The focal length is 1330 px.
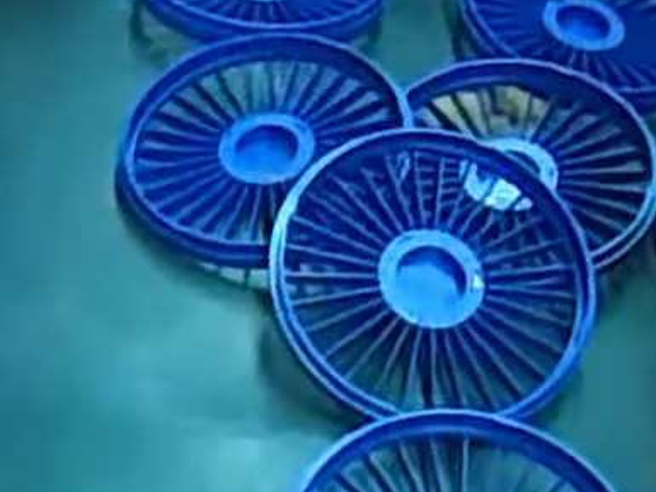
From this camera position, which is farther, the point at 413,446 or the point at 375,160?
the point at 375,160

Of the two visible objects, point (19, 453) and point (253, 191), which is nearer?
point (19, 453)

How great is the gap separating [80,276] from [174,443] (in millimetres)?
63

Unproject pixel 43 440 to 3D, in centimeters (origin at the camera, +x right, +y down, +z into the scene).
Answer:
(-7.3, 5.0, 33.9)

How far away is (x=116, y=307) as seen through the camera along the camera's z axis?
1.230 feet

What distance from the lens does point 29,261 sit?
1.247ft

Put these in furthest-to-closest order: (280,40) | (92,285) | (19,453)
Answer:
1. (280,40)
2. (92,285)
3. (19,453)

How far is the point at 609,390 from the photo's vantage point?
40.1 cm

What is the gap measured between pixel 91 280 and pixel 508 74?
15.5 centimetres

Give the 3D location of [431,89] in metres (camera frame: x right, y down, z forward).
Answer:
(0.034, -0.051, 0.439)

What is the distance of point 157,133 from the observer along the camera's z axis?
1.376 ft

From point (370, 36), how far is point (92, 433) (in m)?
0.187

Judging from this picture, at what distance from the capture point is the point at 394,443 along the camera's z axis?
1.117 ft

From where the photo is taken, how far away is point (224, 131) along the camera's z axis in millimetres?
415

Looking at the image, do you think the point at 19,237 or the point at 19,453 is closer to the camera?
the point at 19,453

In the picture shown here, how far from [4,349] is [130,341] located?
35 mm

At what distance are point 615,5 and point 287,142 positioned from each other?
6.16 inches

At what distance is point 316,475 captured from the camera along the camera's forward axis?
33.3 cm

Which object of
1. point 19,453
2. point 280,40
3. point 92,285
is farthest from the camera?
point 280,40

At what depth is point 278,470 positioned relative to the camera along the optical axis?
34.6 centimetres

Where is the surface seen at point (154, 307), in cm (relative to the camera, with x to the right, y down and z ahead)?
(-5.0, 1.8, 37.8)

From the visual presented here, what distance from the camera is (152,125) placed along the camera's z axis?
42.1 cm

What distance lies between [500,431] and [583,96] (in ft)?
0.461
